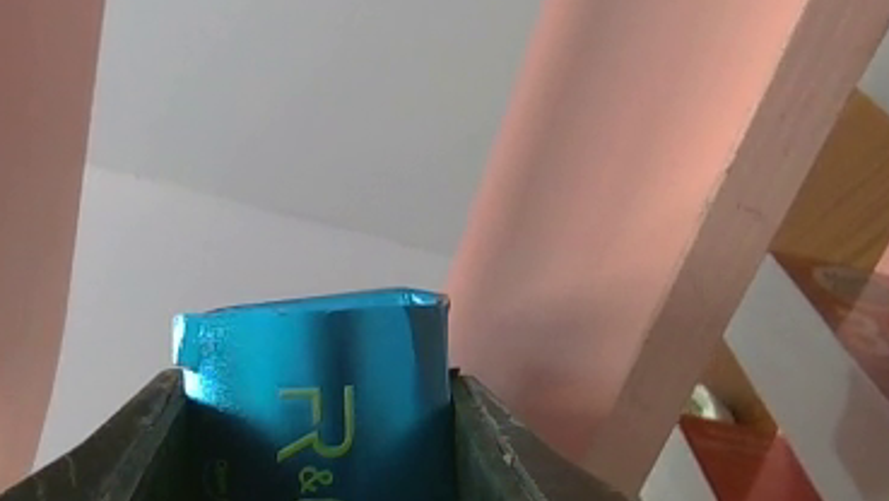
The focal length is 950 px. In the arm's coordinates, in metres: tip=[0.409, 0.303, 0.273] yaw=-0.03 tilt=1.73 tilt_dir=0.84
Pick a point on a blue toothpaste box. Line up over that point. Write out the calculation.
Blue toothpaste box: pixel (314, 485)
Where the gripper would land: (706, 491)
Offset right in the image ≈ -0.005 m
Offset up in the image ≈ -0.024 m
Image right, in the arm's axes = (cos(yaw), sin(yaw)) = (cos(-0.03), sin(-0.03)) = (1.000, -0.030)
Image up, in the arm's axes = (-sin(yaw), cos(yaw)) = (0.030, 1.000)
Move = offset right × image right + offset up × image up = -0.005 × (1.000, -0.030) + (-0.024) × (0.030, 1.000) = (-0.006, -0.024) m
Target = tip + move = (0.409, 0.303) + (-0.006, -0.024) = (0.403, 0.279) m
Length of the move = √((-0.006)² + (-0.024)²) = 0.025 m
Lined up already (within 0.02 m)? 0.025 ≥ 0.02, so no
